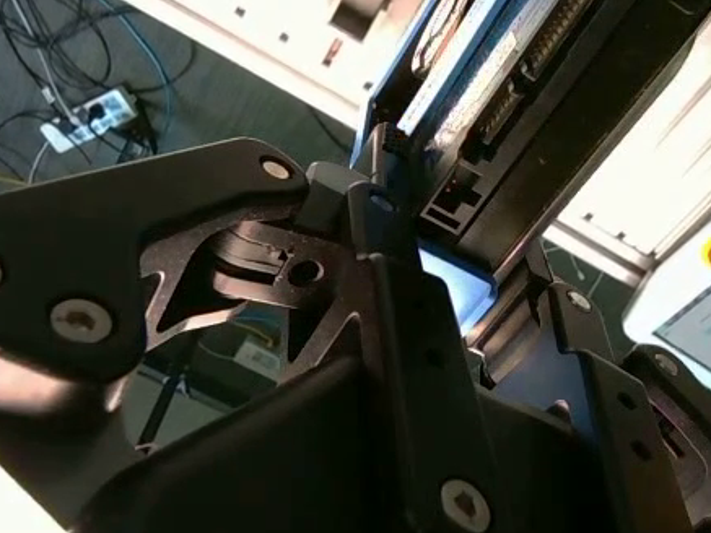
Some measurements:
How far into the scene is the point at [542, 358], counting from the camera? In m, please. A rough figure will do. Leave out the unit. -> 0.12
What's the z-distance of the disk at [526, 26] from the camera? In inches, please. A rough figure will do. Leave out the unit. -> 5
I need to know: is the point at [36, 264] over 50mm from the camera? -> yes
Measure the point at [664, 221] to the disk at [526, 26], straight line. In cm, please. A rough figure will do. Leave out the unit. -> 54
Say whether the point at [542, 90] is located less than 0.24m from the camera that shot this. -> yes
